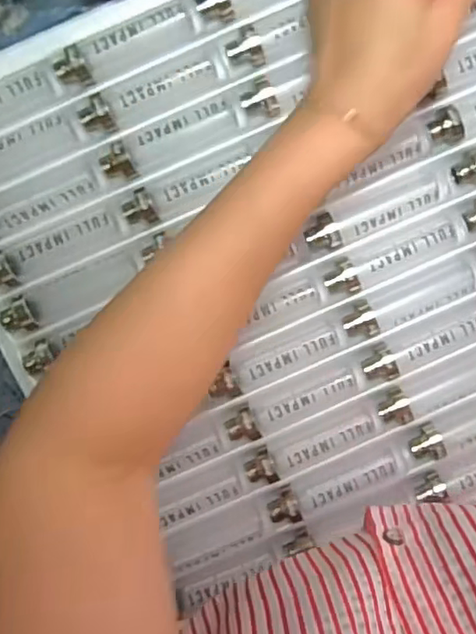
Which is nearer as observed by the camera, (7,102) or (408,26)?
(408,26)

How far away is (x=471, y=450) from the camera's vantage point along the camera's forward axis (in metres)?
0.332

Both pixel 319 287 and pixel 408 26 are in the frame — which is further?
pixel 319 287

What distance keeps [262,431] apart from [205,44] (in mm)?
216

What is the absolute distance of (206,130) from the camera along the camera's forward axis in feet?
1.086

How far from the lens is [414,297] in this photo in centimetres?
32.4

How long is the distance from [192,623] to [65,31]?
0.338 meters

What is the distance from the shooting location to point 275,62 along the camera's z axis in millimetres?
322

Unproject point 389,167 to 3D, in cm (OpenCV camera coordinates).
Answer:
(8.5, -8.3, 31.8)

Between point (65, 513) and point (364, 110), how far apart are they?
0.661 ft

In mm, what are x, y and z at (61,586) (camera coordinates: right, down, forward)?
(-60, 96, 231)

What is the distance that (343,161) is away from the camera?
10.07 inches

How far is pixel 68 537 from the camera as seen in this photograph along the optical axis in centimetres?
23.9

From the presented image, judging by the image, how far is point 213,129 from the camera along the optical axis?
332 mm

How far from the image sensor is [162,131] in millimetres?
327

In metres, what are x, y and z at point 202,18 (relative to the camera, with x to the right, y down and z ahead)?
(-0.016, -0.165, 0.329)

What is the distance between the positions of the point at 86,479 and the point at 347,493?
15.7cm

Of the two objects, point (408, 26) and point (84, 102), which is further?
point (84, 102)

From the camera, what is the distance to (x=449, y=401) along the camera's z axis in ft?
1.091

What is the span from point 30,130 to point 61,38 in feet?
0.179

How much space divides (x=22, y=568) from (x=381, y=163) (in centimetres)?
24.8
